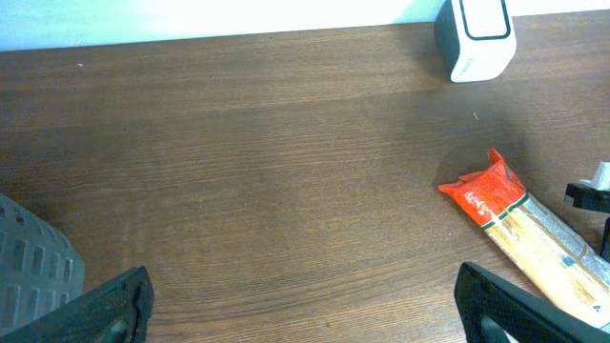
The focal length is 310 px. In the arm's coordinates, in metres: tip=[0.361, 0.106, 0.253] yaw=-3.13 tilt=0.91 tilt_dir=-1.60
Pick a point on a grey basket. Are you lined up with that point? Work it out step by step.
Grey basket: at (41, 262)
Going straight down, the gripper lands at: (292, 312)
Offset right in the image ≈ -0.214 m
Offset up in the image ≈ 0.032 m
Image right, in the arm's axes = (cos(yaw), sin(yaw)) = (cos(-3.13), sin(-3.13)) = (-1.000, -0.012)
Image up, in the arm's axes = (-sin(yaw), cos(yaw)) = (0.012, -1.000)
Move = offset right · image right + offset up · image up = -0.214 · (-1.000, -0.012) + 0.032 · (0.012, -1.000) = (0.214, -0.029) m
New position = tip + move = (0.361, 0.106) + (0.214, -0.029) = (0.575, 0.077) m
Length of the move = √(0.214² + (-0.029)²) = 0.216 m
Lined up (within 0.02 m)? 0.216 ≥ 0.02, so no
